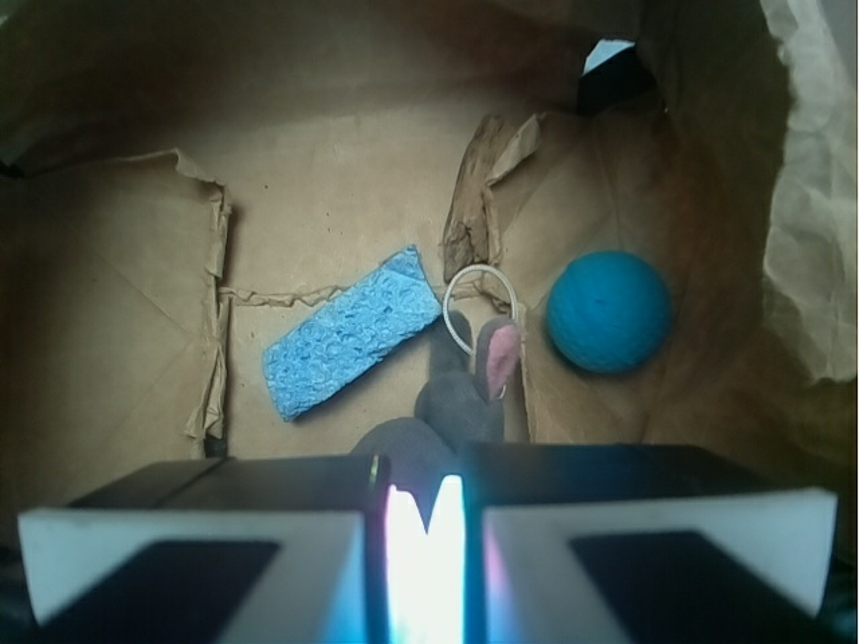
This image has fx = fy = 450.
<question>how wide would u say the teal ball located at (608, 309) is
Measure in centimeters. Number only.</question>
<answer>4.0</answer>
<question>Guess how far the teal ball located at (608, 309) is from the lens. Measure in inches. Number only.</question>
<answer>5.5</answer>
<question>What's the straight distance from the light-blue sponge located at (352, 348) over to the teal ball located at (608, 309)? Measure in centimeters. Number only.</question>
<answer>8.5</answer>
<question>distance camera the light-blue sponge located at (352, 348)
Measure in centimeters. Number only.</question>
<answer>15.3</answer>
